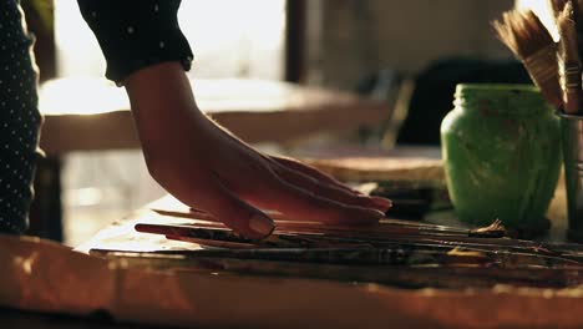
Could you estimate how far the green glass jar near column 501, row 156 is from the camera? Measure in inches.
40.4
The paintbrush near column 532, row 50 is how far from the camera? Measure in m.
1.003
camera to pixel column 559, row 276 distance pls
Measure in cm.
83.8
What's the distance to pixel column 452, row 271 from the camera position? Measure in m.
0.830
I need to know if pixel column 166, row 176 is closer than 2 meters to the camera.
yes
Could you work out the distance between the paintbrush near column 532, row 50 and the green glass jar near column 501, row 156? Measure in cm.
9.5
